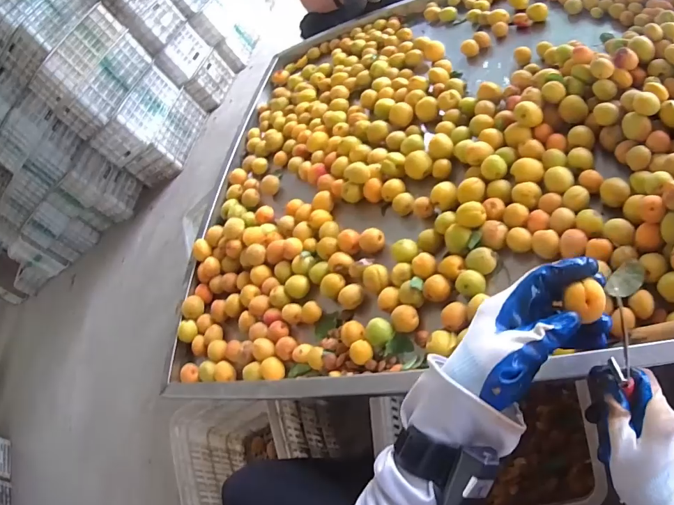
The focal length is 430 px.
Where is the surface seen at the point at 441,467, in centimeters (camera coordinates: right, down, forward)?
(7.9, 17.5, 30.8)

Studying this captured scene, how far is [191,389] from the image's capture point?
689 mm

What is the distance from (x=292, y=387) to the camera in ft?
1.909

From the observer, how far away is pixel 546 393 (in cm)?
65.4

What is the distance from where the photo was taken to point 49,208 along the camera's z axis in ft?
7.007

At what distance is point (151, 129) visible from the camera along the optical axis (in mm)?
2005

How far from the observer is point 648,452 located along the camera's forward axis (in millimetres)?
233

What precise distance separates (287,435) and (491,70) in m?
0.885

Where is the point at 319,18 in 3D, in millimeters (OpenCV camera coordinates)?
(-100, -753, 1239)

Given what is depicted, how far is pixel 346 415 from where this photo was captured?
1003 mm

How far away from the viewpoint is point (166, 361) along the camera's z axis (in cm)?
77.4

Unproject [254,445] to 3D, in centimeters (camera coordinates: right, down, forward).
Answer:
(-25.4, 52.3, 110.0)

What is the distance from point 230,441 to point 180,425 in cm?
17.1

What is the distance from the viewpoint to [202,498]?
86.9 cm
